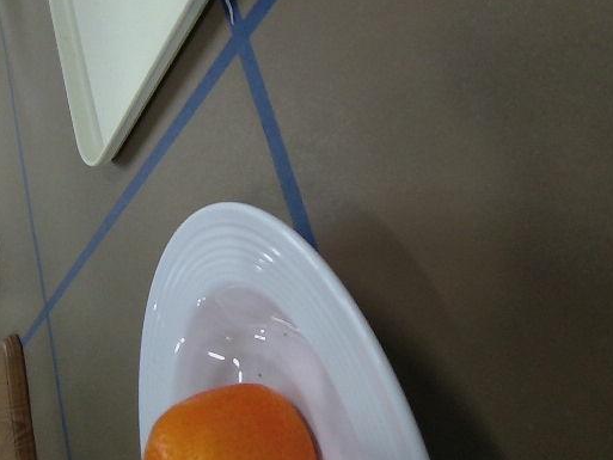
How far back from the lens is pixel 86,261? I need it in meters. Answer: 0.451 meters
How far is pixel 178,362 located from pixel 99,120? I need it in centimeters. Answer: 22.2 centimeters
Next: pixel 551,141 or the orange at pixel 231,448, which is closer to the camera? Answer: Pixel 551,141
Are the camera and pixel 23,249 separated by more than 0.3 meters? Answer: Yes
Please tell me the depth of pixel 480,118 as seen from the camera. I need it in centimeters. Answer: 16.2 centimeters
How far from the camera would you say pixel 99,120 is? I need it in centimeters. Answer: 39.9 centimeters
